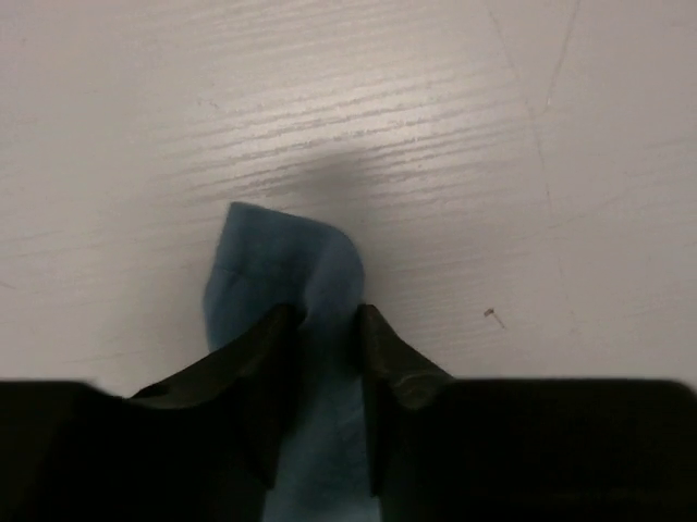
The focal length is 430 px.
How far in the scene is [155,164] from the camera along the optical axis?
0.466 feet

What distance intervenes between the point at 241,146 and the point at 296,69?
3.1 centimetres

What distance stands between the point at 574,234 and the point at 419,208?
5.6 cm

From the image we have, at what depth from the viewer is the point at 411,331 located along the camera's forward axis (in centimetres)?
15.5

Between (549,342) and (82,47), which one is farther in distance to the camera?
(549,342)

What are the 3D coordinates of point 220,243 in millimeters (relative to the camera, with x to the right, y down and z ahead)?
(-41, -8, 146)

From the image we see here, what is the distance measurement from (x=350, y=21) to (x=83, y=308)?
0.438 feet

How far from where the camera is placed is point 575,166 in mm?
145

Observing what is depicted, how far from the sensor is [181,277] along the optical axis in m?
0.150

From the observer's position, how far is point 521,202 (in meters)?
0.147

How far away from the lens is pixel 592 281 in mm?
153

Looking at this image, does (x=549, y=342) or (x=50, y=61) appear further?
(x=549, y=342)

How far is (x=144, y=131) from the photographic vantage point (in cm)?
14.0

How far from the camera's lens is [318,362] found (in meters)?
0.142

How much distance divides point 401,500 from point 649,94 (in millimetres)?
153

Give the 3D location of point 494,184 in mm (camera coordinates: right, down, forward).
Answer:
(53, -28, 146)

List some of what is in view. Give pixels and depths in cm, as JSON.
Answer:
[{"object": "cloth", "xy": [285, 261], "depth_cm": 14.1}]
